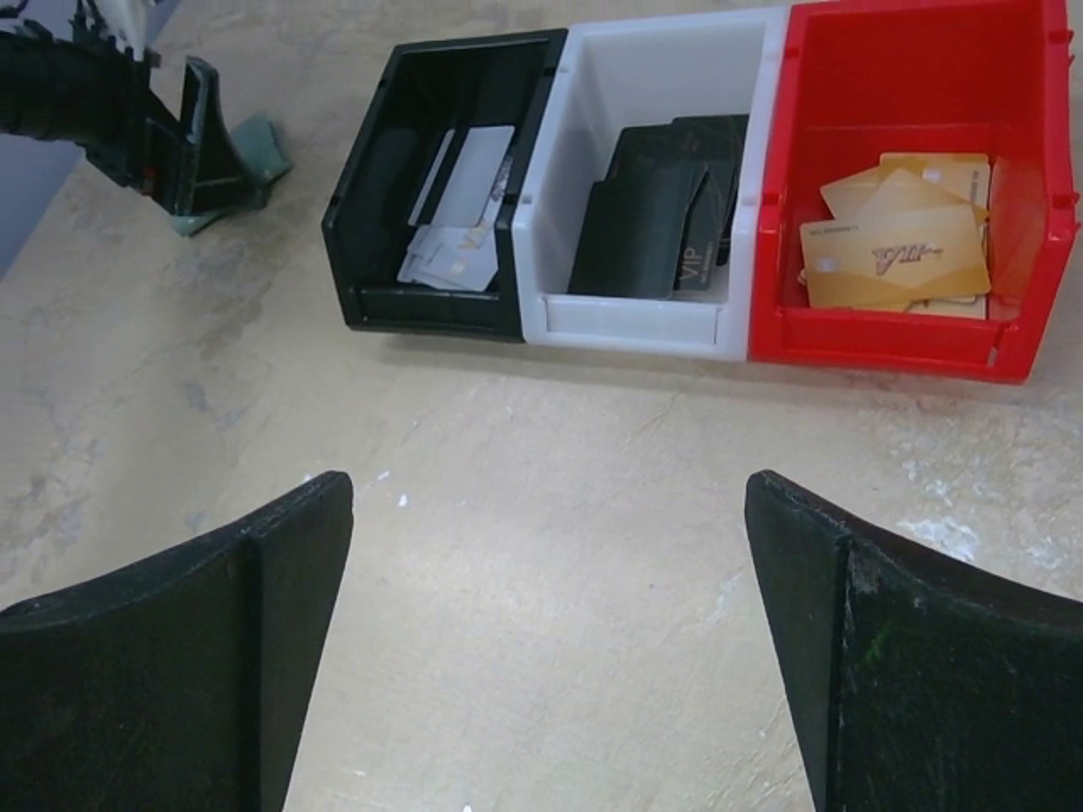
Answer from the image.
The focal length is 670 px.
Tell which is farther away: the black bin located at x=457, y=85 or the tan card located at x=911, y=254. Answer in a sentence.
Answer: Between the black bin located at x=457, y=85 and the tan card located at x=911, y=254, the object deeper in the scene is the black bin.
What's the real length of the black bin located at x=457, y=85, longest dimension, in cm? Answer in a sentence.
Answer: The true length of the black bin located at x=457, y=85, not its pixel size, is 18.3 cm.
